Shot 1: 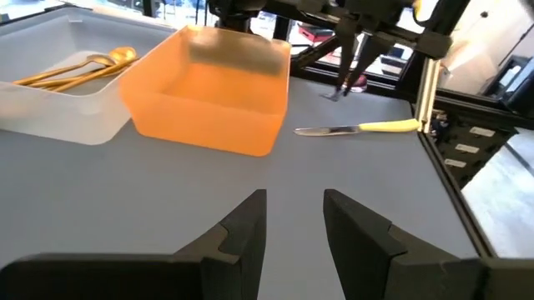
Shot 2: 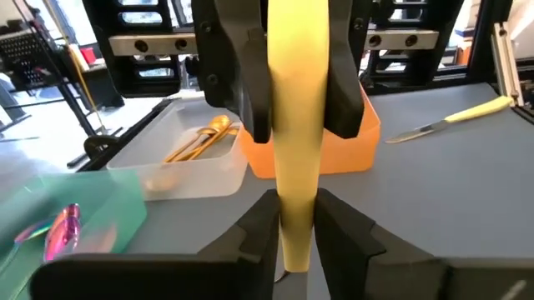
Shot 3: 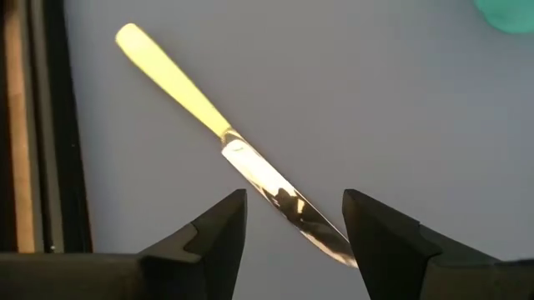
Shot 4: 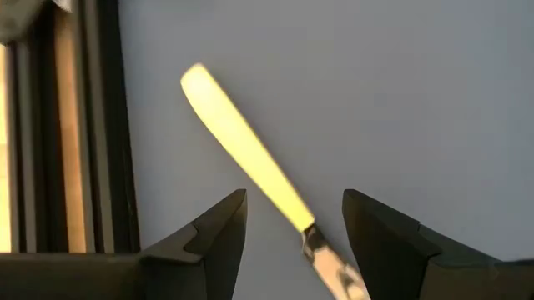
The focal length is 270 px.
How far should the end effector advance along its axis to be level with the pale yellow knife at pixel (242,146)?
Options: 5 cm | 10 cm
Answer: 5 cm
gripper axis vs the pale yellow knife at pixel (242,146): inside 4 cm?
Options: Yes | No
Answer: Yes
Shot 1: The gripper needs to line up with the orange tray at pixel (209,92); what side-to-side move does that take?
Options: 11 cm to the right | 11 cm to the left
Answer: 11 cm to the left
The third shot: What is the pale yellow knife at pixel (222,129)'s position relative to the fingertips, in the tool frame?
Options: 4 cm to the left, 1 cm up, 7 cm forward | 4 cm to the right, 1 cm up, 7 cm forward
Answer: 4 cm to the left, 1 cm up, 7 cm forward
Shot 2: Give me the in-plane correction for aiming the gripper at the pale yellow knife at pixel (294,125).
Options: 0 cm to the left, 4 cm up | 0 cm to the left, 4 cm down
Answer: 0 cm to the left, 4 cm up
